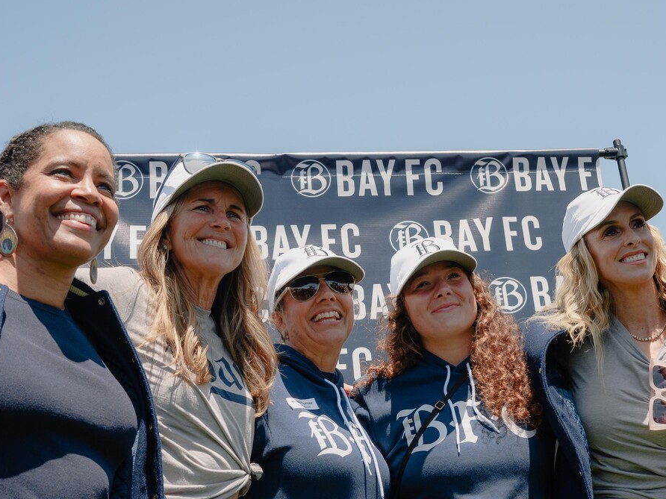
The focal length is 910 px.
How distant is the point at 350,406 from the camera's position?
3.50 m

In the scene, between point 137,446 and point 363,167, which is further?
point 363,167

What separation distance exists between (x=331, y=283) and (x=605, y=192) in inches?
47.5

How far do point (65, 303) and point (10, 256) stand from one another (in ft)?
0.64

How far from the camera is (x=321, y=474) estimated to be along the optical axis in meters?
3.02

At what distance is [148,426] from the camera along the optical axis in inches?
103

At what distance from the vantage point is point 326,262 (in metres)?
3.59

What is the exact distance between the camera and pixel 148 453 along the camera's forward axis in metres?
2.58

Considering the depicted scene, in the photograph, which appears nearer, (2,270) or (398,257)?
(2,270)

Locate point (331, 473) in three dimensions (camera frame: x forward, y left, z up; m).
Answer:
(3.03, 0.01, -0.75)

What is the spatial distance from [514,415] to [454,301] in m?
0.54

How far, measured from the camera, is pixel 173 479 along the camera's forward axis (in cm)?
284

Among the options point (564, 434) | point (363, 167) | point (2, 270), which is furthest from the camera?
point (363, 167)

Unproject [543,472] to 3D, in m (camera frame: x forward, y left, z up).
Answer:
(3.27, -0.78, -0.83)

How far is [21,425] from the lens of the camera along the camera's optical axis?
219 cm

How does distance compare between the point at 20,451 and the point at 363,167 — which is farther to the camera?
the point at 363,167

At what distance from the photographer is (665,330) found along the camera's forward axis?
349cm

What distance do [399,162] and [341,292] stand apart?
5.19 ft

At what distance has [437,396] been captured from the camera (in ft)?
11.4

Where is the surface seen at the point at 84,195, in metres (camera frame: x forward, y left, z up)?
(2.64, 0.69, 0.14)

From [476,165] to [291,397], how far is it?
7.11ft

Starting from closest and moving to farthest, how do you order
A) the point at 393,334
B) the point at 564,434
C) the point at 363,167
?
the point at 564,434 → the point at 393,334 → the point at 363,167

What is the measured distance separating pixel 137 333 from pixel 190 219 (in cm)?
48
